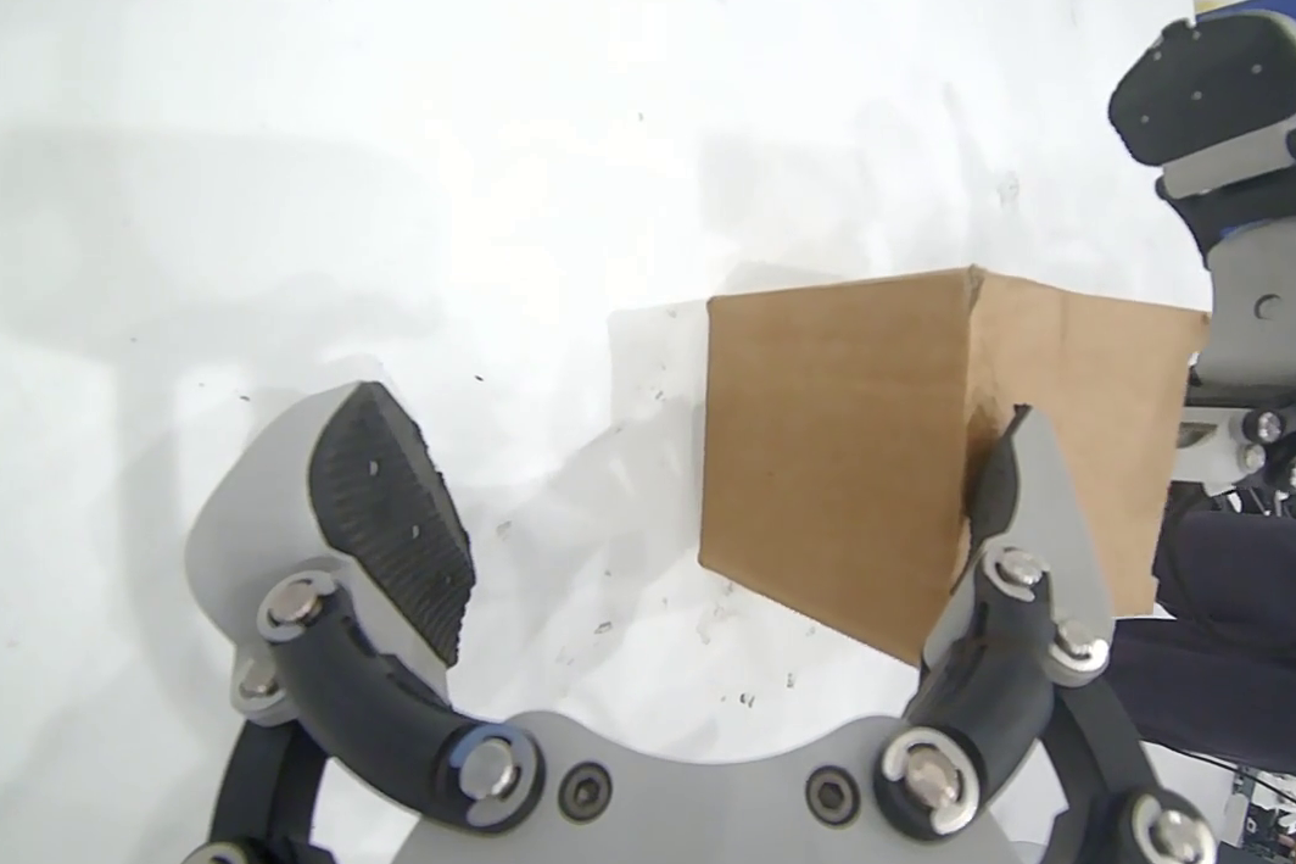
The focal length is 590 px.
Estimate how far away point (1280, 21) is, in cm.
14.6
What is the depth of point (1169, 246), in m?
0.455
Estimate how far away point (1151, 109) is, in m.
0.184
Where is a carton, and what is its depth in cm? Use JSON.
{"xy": [834, 462], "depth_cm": 13.4}
